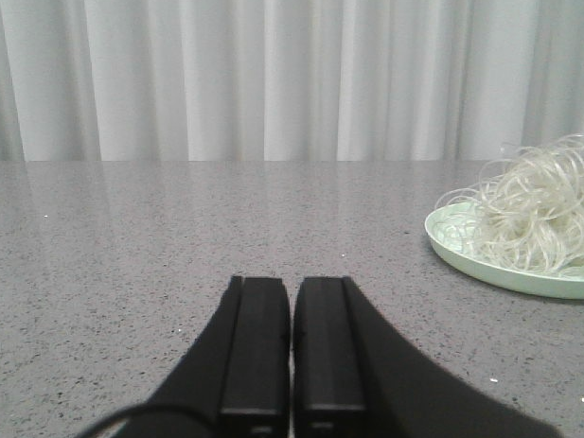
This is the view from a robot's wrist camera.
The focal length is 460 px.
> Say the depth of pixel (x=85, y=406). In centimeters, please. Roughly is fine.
Depth: 25 cm.
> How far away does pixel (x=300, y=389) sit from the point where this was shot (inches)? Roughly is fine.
Roughly 3 in.
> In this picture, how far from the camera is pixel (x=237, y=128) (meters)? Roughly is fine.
Estimated at 0.82 m.
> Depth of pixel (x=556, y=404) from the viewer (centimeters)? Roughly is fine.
I'd say 24 cm.
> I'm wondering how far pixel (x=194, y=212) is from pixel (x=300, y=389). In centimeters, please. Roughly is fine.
My estimate is 48 cm.
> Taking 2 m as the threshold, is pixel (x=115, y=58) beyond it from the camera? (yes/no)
No
